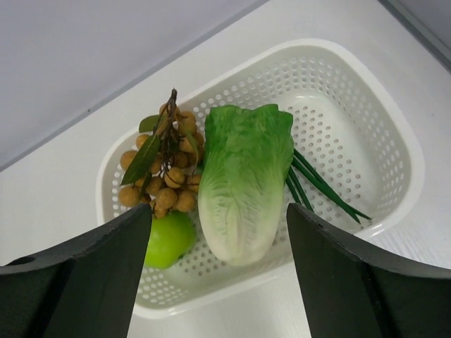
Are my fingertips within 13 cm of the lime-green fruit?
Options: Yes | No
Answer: No
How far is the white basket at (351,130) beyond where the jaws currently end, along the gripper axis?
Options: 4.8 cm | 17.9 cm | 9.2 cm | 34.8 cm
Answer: 17.9 cm
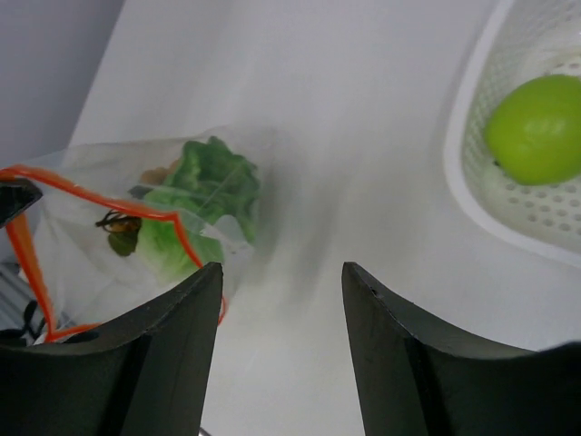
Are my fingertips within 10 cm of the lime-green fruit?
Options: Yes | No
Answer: No
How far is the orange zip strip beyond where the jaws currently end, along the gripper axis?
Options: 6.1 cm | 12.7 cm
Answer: 6.1 cm
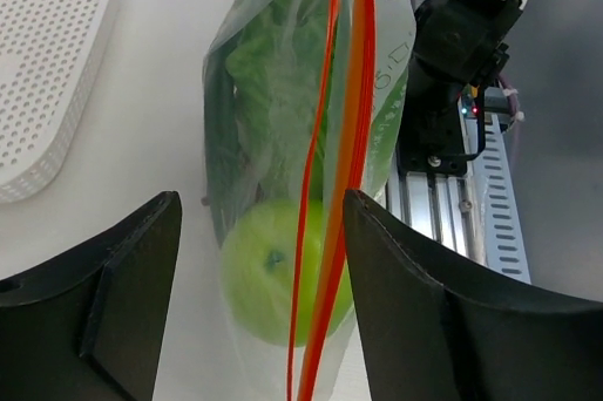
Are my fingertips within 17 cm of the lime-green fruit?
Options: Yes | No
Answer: Yes
